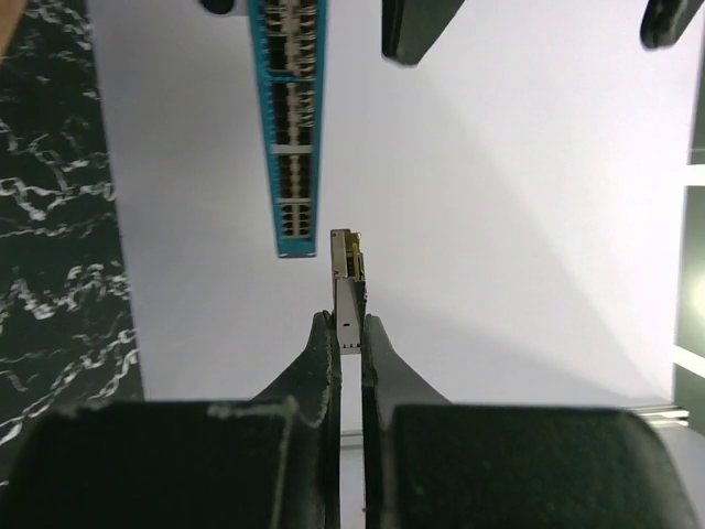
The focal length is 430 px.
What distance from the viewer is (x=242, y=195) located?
2.181 feet

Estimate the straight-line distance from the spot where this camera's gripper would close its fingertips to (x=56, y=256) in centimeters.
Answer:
49.4

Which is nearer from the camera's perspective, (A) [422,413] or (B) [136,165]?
(A) [422,413]

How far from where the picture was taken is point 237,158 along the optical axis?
0.65 m

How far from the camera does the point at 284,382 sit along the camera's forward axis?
0.290ft

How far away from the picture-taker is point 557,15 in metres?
0.64

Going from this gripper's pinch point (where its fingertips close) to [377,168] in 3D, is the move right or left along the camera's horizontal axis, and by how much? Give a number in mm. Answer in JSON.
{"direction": "right", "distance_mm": 33}

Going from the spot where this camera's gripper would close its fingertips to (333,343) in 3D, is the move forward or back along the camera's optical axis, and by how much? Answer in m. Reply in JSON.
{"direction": "back", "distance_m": 0.034}

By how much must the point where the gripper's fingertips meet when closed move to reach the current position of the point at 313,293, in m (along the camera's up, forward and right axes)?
(-0.020, 0.553, -0.069)

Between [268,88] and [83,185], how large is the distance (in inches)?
16.54

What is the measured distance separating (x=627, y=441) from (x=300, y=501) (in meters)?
0.04

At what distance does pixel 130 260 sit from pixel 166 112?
9.18 inches

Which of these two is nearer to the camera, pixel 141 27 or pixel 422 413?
pixel 422 413

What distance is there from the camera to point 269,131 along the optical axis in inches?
12.00

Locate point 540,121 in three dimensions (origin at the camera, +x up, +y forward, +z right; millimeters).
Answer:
(231, 671, 287)

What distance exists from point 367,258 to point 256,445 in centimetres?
66.3

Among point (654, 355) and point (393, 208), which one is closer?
point (393, 208)

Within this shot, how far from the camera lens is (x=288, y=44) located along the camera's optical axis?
0.24m

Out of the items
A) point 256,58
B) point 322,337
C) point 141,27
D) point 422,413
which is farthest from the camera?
point 141,27

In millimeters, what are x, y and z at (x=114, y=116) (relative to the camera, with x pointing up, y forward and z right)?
(224, 627, -356)

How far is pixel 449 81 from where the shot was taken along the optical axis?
0.65 m

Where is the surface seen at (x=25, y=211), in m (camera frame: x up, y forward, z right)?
(0.062, 0.452, -0.350)

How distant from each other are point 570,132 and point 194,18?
591 mm

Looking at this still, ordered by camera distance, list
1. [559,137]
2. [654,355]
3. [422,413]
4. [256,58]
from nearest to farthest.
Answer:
[422,413] < [256,58] < [559,137] < [654,355]

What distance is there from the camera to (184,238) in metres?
0.67

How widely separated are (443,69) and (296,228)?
0.39 metres

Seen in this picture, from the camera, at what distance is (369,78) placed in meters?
0.64
